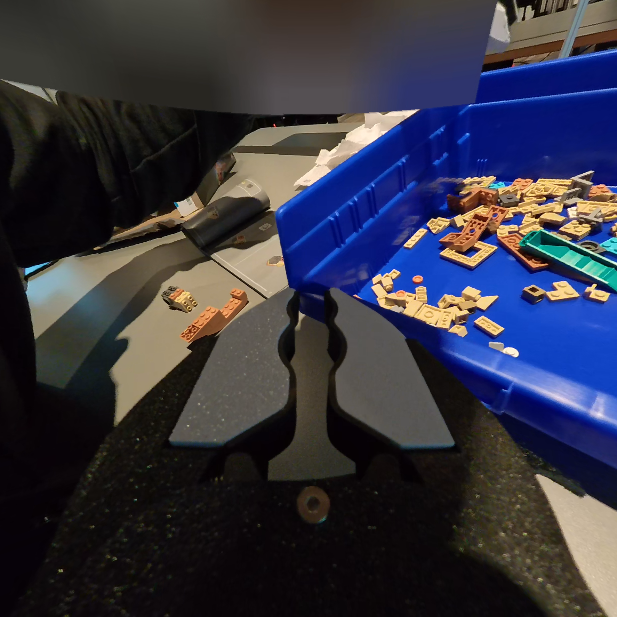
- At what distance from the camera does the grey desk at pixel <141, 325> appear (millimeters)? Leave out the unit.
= 320
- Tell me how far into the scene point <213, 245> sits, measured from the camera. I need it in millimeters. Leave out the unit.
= 405
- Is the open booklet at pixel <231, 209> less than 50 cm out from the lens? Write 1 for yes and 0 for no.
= 1
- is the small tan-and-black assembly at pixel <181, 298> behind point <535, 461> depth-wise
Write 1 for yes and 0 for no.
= 1
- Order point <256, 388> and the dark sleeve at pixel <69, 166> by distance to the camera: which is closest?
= point <256, 388>
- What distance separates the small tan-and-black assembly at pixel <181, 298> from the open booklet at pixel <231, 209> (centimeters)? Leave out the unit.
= 16.8
